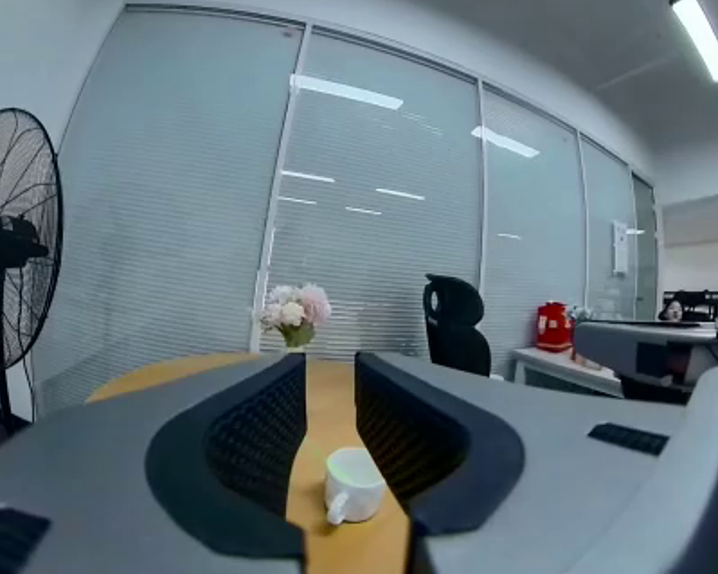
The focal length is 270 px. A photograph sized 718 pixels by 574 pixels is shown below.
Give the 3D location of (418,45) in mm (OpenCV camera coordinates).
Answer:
(390, -1419, 1206)

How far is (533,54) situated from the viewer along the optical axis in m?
1.526

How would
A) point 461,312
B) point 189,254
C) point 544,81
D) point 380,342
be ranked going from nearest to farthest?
1. point 461,312
2. point 189,254
3. point 380,342
4. point 544,81

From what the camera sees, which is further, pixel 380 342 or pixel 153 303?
pixel 380 342

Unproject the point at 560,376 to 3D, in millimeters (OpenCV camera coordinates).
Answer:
(1035, 513, 1271)

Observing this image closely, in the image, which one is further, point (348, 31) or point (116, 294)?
point (348, 31)

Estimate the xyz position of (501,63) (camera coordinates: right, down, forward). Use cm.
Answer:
(108.2, -154.4, 141.9)

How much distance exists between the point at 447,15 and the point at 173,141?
1.960 meters

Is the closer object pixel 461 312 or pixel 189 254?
pixel 461 312

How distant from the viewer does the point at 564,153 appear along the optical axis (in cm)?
166.3

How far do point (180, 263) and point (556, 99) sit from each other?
2.867m

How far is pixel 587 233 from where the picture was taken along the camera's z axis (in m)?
1.783

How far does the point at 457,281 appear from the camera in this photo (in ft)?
2.959

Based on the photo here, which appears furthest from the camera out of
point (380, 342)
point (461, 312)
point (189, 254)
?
point (380, 342)

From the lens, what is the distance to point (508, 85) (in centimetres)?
144.7

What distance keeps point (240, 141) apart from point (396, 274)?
0.948 m

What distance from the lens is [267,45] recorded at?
0.964 meters

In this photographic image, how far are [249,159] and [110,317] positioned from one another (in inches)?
36.51

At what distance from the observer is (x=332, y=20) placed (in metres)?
1.031

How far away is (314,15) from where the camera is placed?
3.269 feet

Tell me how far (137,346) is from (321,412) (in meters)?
0.861

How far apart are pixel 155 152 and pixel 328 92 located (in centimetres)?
86.5

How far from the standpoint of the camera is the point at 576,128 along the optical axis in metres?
1.699
